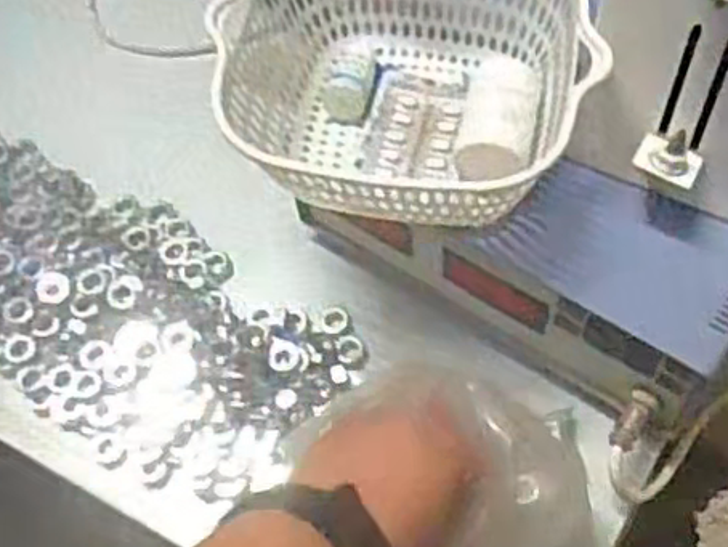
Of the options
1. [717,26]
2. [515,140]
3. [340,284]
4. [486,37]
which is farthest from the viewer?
[340,284]

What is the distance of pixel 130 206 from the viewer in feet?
2.03

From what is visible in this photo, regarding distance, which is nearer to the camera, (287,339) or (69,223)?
(287,339)

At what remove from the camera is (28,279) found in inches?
22.76

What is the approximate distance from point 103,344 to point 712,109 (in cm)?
34.6

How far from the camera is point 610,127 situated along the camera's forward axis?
1.548 feet

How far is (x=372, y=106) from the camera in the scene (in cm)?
52.1

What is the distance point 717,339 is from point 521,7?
20.4 centimetres

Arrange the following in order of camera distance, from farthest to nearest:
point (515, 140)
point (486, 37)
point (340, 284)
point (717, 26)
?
point (340, 284) → point (486, 37) → point (515, 140) → point (717, 26)

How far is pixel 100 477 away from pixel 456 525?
22.7 centimetres

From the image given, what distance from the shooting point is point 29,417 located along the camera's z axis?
1.836ft

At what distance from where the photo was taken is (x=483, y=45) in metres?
0.53

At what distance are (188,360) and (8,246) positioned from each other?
14.0 cm

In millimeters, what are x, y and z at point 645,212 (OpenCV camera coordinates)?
(141, -31, 473)

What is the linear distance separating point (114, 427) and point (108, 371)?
31 millimetres

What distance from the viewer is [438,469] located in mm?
404

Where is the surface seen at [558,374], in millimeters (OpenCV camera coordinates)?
(108, 56, 527)

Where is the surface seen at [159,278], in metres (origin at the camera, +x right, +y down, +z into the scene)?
(-0.115, 0.003, 0.571)

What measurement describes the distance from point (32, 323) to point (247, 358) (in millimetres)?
128

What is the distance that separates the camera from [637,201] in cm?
47.5

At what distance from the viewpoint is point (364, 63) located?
0.53 metres

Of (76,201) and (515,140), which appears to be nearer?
(515,140)

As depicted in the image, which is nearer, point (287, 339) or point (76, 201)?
point (287, 339)
